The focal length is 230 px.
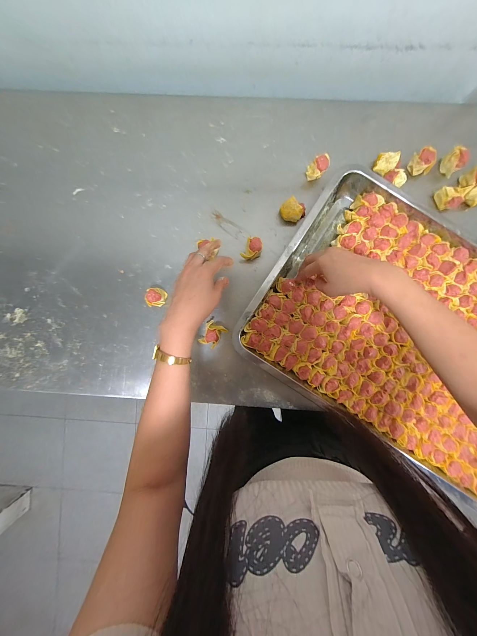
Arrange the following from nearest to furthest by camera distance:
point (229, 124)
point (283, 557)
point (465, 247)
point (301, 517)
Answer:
point (283, 557)
point (301, 517)
point (465, 247)
point (229, 124)

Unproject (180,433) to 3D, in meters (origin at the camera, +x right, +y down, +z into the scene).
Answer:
(-0.075, 0.149, 0.298)

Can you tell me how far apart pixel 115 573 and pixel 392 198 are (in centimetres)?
60.7

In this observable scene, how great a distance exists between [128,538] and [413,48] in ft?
2.611

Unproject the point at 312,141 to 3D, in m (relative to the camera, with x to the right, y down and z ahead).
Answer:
(0.144, -0.341, 0.447)

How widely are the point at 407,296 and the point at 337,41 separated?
460mm

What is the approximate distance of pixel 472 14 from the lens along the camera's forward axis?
0.348 m

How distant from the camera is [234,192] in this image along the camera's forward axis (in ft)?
1.472

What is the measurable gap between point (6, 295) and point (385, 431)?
0.771 m

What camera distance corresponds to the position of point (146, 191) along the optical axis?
45.8cm

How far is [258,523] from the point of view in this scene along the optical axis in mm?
174

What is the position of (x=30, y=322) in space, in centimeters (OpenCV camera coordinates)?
(-41.8, 1.0, 46.3)

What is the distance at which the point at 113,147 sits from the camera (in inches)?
18.01

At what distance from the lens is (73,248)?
0.454 meters

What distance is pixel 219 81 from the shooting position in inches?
17.71

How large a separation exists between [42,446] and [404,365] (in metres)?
1.735

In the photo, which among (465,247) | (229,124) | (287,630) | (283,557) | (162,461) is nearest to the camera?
(287,630)

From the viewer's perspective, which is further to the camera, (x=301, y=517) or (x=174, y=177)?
(x=174, y=177)

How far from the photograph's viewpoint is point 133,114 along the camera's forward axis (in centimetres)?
45.3

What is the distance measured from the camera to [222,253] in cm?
45.0

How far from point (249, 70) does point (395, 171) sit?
0.333 metres

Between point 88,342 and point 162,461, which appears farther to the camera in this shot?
point 88,342
